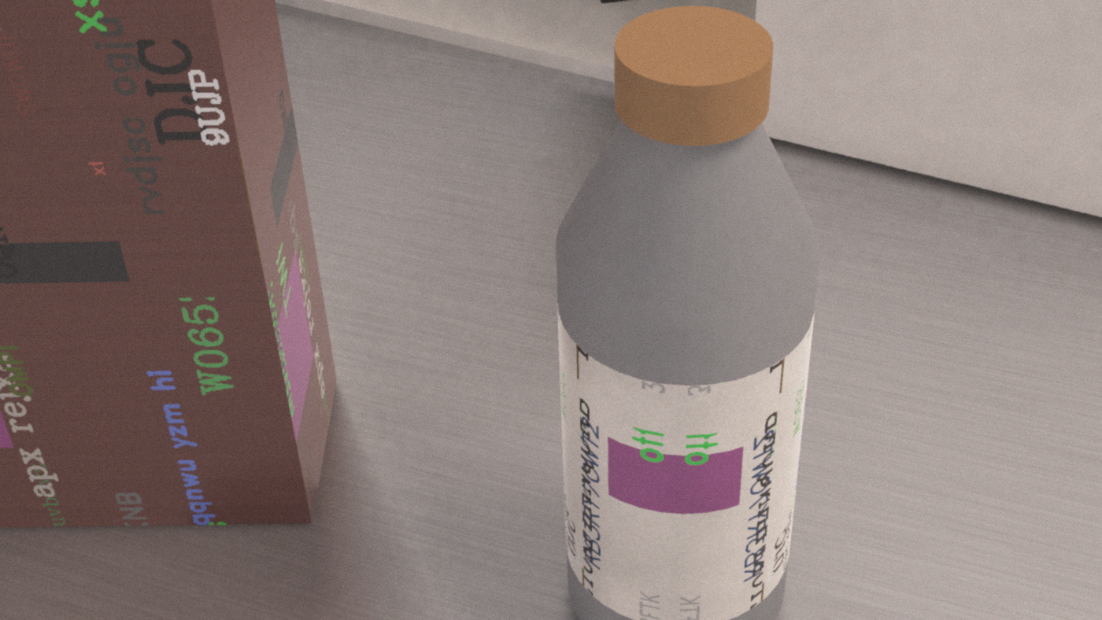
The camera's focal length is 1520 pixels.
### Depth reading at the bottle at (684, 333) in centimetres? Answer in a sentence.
The distance between the lens and the bottle at (684, 333) is 29.8 cm.

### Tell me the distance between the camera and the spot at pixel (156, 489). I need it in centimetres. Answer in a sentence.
From the viewpoint of this photo, the spot at pixel (156, 489) is 39.6 cm away.

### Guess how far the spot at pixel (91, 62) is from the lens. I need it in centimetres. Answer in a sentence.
The distance from the camera to the spot at pixel (91, 62) is 31.4 cm.

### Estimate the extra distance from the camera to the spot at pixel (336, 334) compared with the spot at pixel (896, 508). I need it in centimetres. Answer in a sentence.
The front-to-back separation from the spot at pixel (896, 508) back to the spot at pixel (336, 334) is 6.2 cm.

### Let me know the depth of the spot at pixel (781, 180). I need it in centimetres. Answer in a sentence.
The photo places the spot at pixel (781, 180) at a depth of 30.2 cm.

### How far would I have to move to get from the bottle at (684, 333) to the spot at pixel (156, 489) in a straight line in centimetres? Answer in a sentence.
In the real scene, the bottle at (684, 333) and the spot at pixel (156, 489) are separated by 16.7 cm, point to point.

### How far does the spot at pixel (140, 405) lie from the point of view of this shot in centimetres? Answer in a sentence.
Measured from the camera, the spot at pixel (140, 405) is 37.7 cm away.

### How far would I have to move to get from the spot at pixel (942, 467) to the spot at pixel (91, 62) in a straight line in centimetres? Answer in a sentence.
The distance separating the spot at pixel (942, 467) and the spot at pixel (91, 62) is roughly 24.3 cm.

